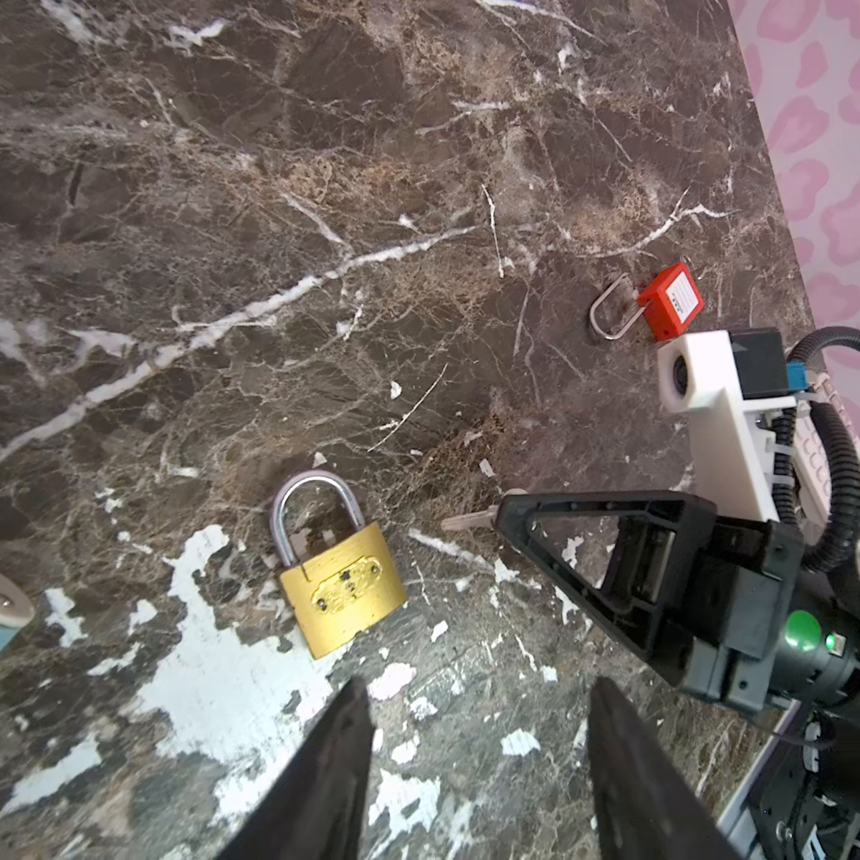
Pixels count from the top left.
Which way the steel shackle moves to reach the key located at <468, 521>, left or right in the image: right.
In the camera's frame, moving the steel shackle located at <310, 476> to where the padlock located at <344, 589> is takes 0.016m right, 0.046m down and 0.003m back.
